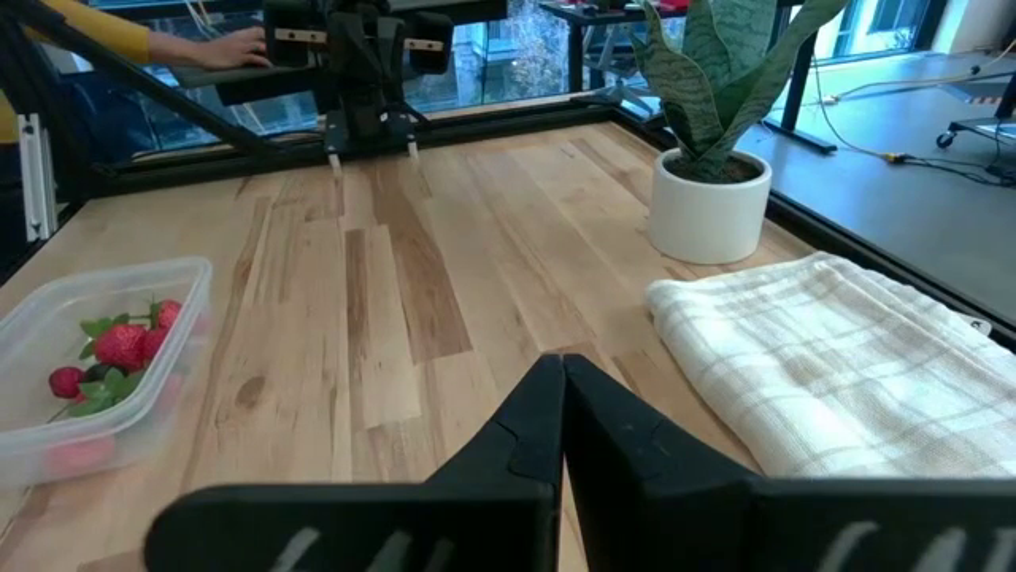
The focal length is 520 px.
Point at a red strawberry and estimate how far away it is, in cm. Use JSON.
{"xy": [121, 342], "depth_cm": 33.4}
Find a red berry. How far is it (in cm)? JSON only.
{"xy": [69, 375], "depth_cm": 33.6}
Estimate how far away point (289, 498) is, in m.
0.04
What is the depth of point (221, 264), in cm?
49.9
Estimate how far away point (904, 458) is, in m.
0.25
